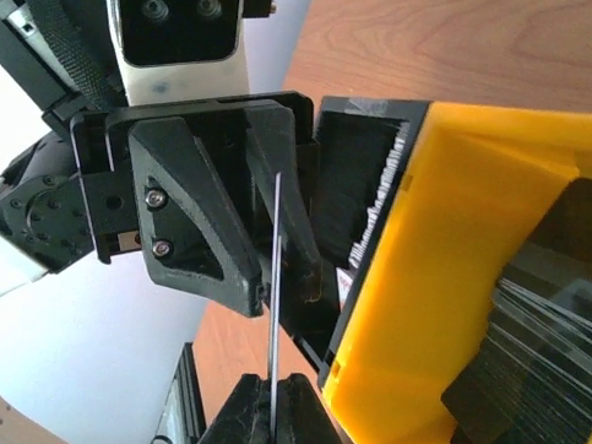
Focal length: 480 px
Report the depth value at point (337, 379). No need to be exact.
approx. 21 cm
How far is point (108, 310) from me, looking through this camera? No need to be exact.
approx. 79 cm
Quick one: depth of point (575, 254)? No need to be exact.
approx. 19 cm
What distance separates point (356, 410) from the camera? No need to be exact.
approx. 22 cm
